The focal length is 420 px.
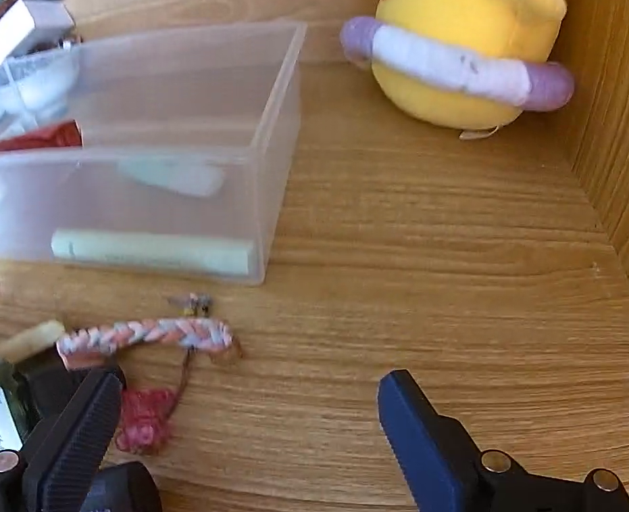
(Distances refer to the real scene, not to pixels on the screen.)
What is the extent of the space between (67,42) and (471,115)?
34.5 centimetres

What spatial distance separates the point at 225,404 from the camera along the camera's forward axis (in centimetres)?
14.7

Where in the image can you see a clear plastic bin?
(119, 147)

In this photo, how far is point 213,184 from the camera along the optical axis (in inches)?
5.64

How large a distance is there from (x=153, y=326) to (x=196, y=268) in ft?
0.112

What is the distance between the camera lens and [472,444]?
0.080m

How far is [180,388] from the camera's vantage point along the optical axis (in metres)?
0.150

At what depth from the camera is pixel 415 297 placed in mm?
182

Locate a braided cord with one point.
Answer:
(146,335)

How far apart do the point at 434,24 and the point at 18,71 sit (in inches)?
12.46

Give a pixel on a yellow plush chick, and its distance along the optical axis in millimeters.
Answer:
(470, 11), 190 millimeters

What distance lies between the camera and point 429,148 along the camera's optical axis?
26.6cm

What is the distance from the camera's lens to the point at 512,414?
14.2cm

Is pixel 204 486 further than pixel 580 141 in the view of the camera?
No

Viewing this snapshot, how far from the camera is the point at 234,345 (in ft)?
0.540

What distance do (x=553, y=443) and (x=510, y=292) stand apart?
0.074 m

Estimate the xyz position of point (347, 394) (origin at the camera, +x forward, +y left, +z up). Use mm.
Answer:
(151, -13, -51)

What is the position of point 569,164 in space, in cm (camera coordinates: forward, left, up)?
(26.0, -19.0, 6.7)

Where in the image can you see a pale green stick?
[154, 251]

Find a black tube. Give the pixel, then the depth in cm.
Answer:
(113, 511), 9.4 cm

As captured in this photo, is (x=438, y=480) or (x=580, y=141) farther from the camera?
(x=580, y=141)

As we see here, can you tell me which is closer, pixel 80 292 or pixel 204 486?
pixel 204 486
